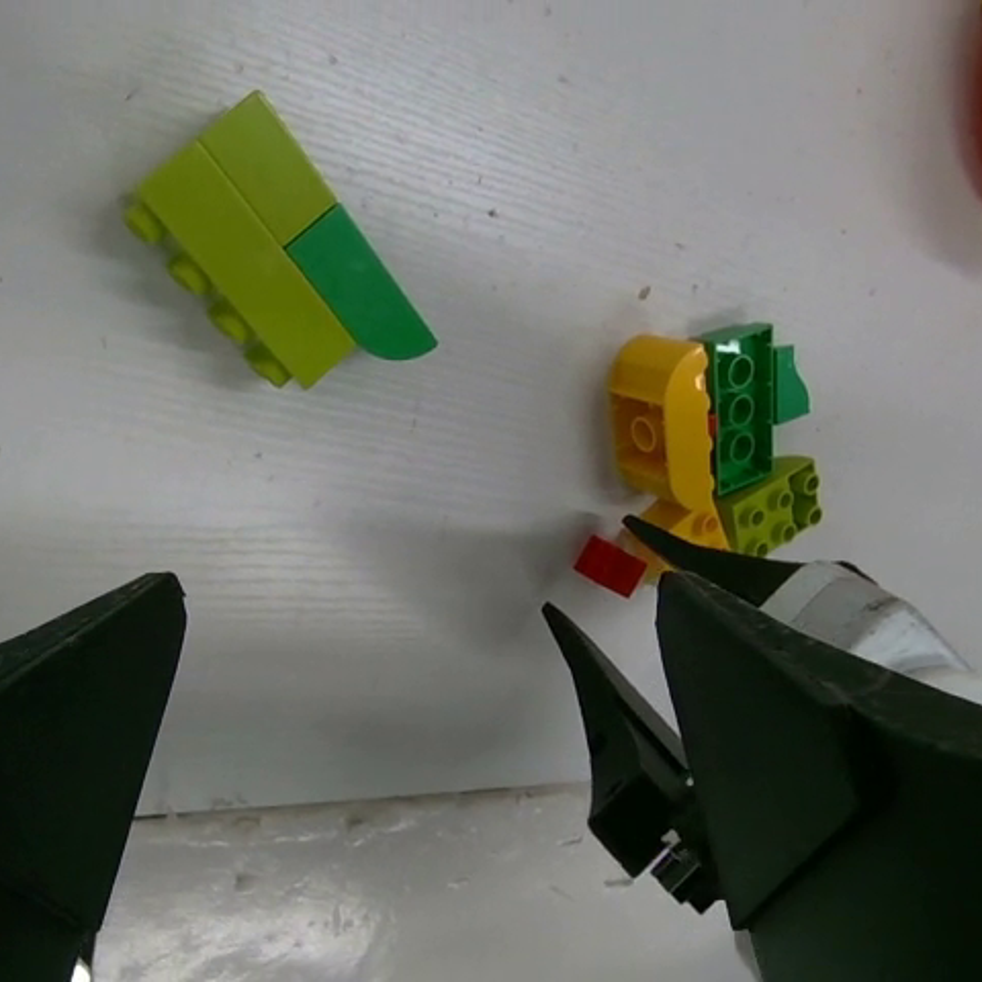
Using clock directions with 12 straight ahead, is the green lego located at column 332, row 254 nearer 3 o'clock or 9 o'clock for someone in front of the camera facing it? 3 o'clock
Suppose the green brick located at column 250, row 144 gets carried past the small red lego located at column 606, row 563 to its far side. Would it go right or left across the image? right
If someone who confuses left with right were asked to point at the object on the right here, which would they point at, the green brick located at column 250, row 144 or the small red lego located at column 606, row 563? the green brick
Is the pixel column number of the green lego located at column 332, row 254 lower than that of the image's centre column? yes
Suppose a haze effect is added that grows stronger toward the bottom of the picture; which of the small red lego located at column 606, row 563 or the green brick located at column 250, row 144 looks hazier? the small red lego
